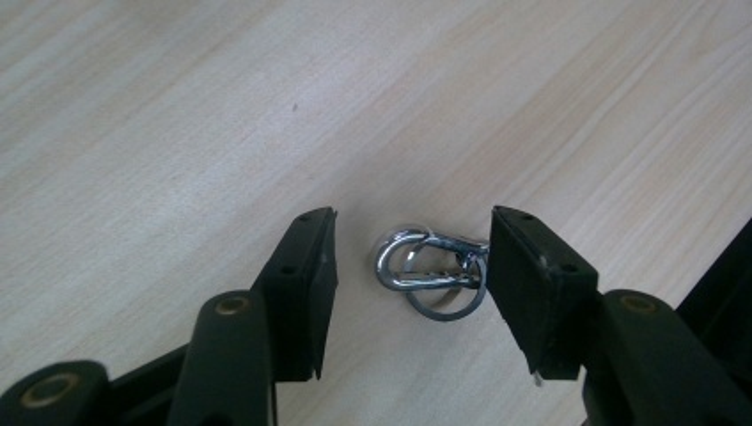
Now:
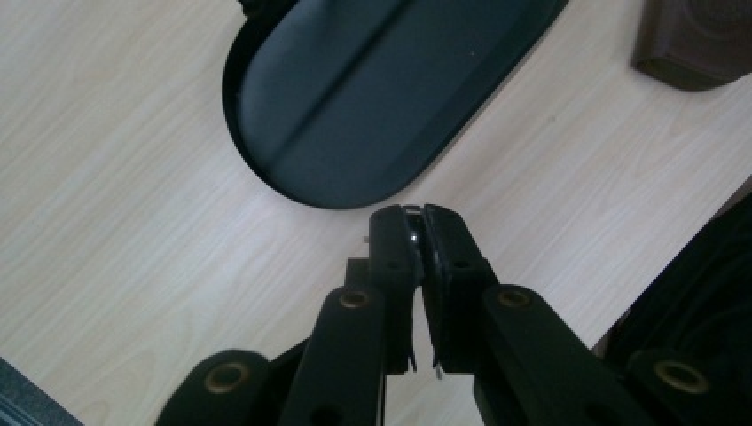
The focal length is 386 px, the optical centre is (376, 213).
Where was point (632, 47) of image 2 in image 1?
out of view
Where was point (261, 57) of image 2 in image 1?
out of view
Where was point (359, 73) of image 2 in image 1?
out of view
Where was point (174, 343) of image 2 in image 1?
out of view
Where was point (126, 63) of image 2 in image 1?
out of view
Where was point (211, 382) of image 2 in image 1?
on the gripper
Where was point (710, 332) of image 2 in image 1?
out of view
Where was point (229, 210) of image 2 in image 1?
out of view
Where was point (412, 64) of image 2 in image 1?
out of view
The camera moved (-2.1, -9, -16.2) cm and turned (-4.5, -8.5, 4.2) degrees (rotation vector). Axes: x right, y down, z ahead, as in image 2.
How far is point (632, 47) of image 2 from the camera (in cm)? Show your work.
Match in image 1: out of view, so can't triangulate
Depth by eye ~ 29.7 cm
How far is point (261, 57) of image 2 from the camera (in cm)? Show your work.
Match in image 1: out of view, so can't triangulate
Depth by eye ~ 27.7 cm
